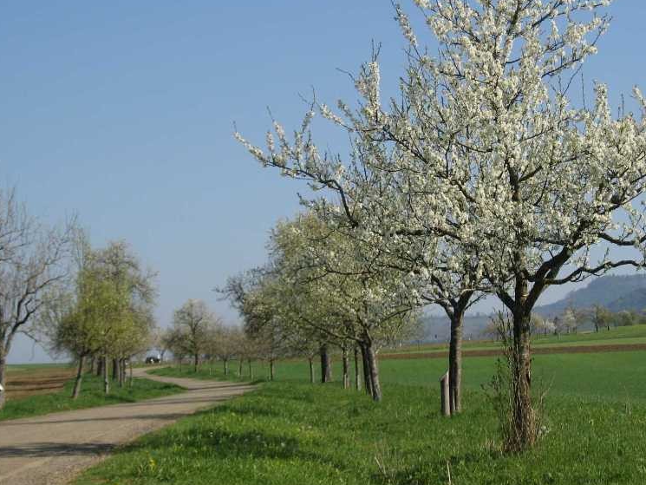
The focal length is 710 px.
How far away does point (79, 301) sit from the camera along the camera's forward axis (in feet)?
162

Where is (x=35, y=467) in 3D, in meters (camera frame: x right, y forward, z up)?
(-6.72, 17.22, -5.25)

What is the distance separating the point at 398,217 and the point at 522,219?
2.88 metres

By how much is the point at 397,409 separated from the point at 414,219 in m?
12.1

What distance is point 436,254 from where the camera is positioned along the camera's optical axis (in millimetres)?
14889

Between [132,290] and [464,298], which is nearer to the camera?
[464,298]

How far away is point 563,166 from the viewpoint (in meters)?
14.5

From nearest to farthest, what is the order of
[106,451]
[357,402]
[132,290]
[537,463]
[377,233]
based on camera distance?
1. [537,463]
2. [377,233]
3. [106,451]
4. [357,402]
5. [132,290]

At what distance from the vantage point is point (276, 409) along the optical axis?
2702 centimetres

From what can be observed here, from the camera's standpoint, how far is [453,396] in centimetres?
2199

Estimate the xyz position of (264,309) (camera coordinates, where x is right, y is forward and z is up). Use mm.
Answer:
(-3639, 45279, -4194)

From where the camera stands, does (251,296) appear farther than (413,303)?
Yes

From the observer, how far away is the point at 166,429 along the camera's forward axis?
71.8ft

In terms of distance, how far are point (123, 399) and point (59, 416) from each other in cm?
1284

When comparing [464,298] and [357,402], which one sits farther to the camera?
[357,402]

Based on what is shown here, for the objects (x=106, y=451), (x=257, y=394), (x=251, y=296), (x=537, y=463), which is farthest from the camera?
(x=251, y=296)

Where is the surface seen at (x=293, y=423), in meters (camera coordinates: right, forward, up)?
(-0.89, 22.23, -5.58)

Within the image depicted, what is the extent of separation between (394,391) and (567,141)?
2288 centimetres

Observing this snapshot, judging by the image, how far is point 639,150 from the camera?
1318 cm

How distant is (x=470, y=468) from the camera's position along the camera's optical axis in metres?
13.0

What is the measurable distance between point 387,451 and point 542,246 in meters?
5.70

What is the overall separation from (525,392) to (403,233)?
4066 mm

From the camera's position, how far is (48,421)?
31.5 metres
